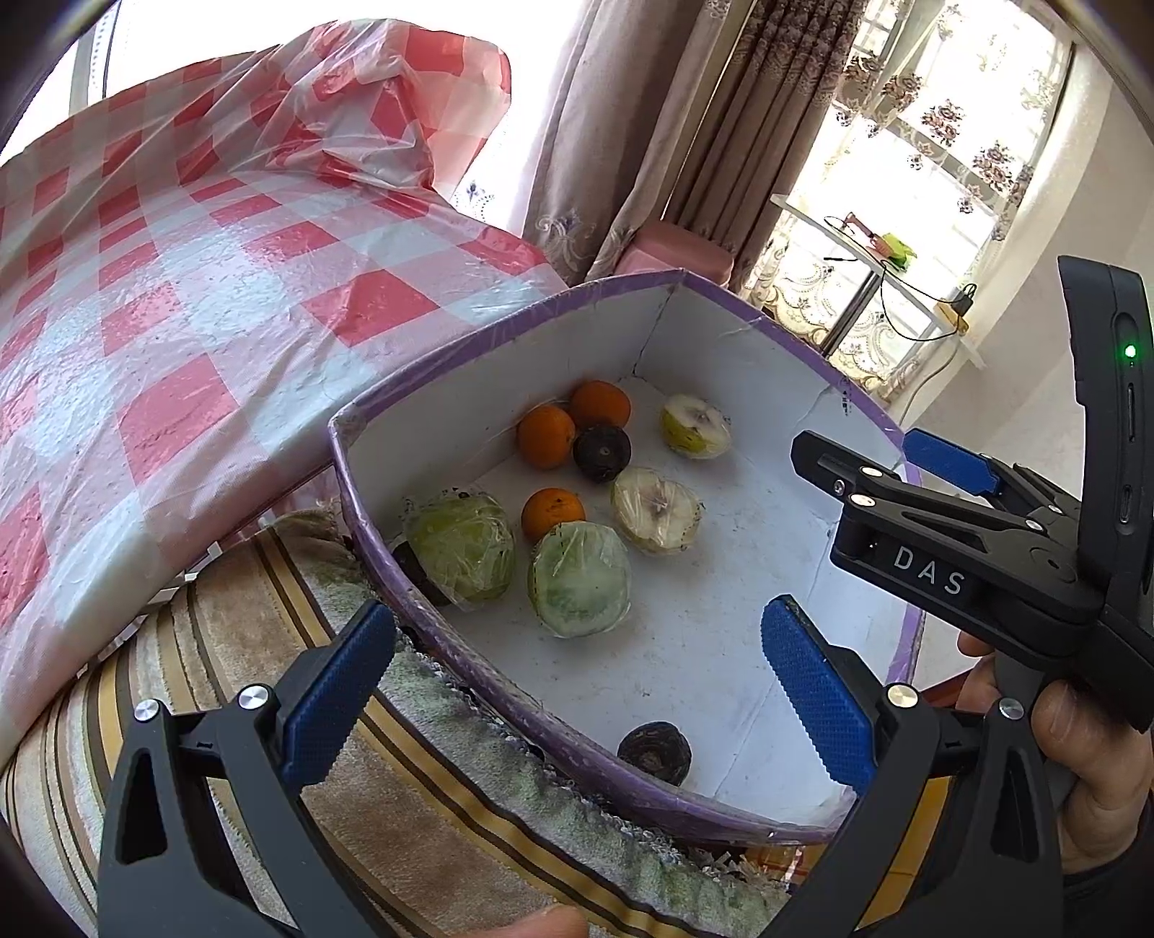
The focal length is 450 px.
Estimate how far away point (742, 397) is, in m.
0.358
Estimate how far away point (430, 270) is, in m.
0.228
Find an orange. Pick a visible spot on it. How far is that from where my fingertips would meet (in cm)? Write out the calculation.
Where the fingertips would meet: pixel (578, 595), depth ≈ 13.1 cm
Orange: pixel (547, 431), depth ≈ 28.6 cm
Ahead = object depth - fingertip depth = 28.6 - 13.1 = 15.5 cm
Right of the fingertips ≈ -2.1 cm
Down from the fingertips ≈ -6.6 cm
Straight-line distance = sqrt(ahead^2 + right^2 + down^2) = sqrt(15.5^2 + (-2.1)^2 + (-6.6)^2) = 17.0 cm
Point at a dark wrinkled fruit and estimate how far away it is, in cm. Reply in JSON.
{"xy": [655, 747], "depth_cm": 18.8}
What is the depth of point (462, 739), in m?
0.114
